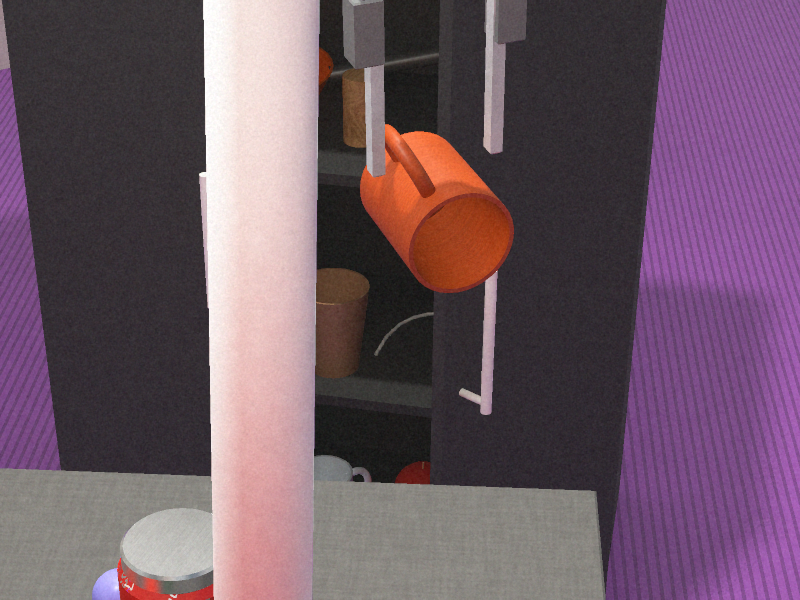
Work out how far the point at column 104, row 106 is from the camera's viewpoint. Use feet. -> 5.6
Work out how far the jar at pixel column 168, row 557 is from the camera's viewpoint. Use feet. -> 3.4
Work out how far the point at column 669, row 335 is from the camera's viewpoint. Use feet. -> 8.8
Work out how far the point at column 322, row 468 is from the camera's viewpoint. Use feet. -> 7.1
Work out how far the mug at pixel column 452, row 231 is from the camera's viewpoint. Use feet. -> 3.4
